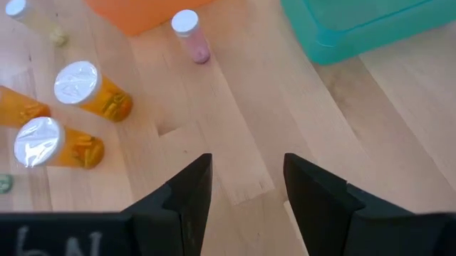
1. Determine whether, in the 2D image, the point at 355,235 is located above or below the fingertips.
below
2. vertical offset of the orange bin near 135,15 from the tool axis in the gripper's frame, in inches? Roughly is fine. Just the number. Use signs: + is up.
3
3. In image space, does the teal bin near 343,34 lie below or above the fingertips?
above
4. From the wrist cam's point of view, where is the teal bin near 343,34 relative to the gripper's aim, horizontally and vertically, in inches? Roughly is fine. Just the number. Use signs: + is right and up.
3, 2
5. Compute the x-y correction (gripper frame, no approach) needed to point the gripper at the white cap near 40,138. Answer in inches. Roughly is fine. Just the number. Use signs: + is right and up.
-7, -1
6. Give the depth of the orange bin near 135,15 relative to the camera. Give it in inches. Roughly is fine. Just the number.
11
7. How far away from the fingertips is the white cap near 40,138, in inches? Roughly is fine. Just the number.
8
